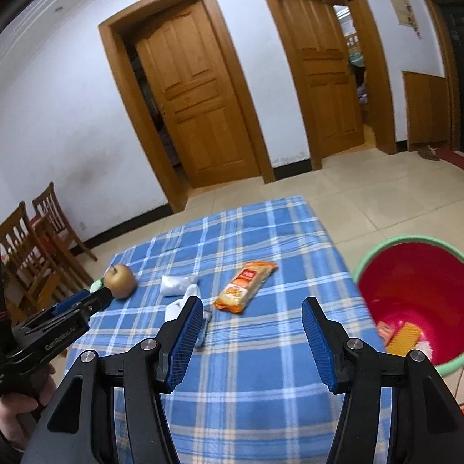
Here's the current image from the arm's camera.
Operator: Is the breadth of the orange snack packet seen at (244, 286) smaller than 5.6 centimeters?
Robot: yes
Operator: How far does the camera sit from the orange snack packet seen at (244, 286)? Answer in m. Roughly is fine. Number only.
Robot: 0.31
